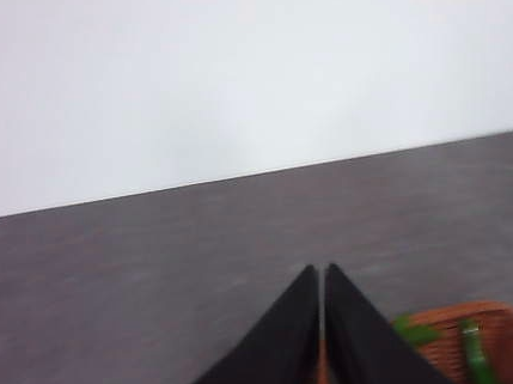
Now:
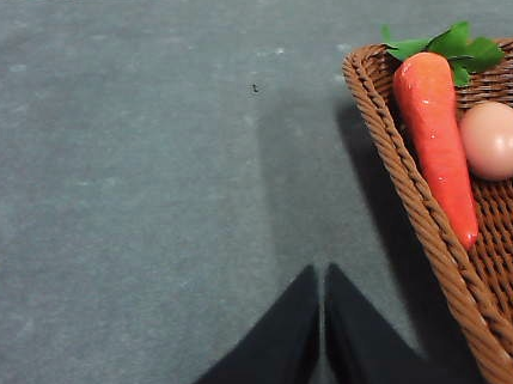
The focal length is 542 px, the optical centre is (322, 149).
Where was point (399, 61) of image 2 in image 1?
hidden
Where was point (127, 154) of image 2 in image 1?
out of view
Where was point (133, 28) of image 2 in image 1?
[97, 261]
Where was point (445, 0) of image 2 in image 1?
[383, 179]
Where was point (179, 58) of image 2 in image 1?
[146, 306]
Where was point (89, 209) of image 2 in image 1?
out of view
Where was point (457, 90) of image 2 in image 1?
hidden
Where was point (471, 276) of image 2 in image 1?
out of view
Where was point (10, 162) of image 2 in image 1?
out of view
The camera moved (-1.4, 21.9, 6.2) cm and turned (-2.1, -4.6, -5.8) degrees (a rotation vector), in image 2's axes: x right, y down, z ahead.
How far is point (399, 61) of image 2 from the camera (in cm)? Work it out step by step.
In image 1: hidden, so can't triangulate
Depth by eye ~ 38.9 cm
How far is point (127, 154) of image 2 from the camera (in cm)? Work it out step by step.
In image 1: out of view, so can't triangulate
Depth by eye ~ 38.9 cm
